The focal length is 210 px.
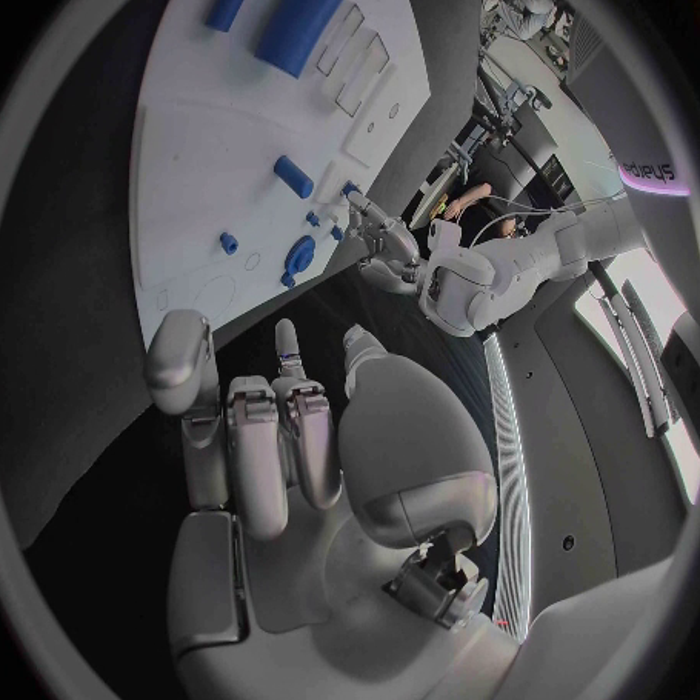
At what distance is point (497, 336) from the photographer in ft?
8.513

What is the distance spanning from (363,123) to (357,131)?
0.012m

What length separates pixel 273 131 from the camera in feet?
0.401

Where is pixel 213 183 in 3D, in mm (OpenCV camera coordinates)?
(-97, -96, 111)

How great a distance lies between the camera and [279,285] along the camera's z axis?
0.341m

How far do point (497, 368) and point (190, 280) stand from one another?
2874mm

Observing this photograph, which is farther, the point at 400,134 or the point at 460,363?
the point at 460,363

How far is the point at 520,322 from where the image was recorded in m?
2.314

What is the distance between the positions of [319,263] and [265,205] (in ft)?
0.864

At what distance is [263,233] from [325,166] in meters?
0.105

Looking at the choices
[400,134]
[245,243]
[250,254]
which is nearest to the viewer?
[245,243]

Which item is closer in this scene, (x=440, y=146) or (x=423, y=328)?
(x=440, y=146)

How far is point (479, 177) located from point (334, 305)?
1.499m

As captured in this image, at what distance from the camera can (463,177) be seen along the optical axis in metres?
1.232

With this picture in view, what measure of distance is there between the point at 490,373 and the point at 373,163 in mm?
2672

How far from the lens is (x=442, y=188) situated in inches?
57.51

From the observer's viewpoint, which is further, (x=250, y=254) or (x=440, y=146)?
(x=440, y=146)

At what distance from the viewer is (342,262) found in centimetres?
57.0

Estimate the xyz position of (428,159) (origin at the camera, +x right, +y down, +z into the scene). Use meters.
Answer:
(0.244, -0.472, 0.514)

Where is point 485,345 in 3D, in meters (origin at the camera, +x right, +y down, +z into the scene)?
(2.015, -0.065, 2.716)

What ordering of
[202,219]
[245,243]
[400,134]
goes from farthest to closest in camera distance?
1. [400,134]
2. [245,243]
3. [202,219]

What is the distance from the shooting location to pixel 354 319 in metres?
1.095

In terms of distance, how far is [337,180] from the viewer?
0.257 metres
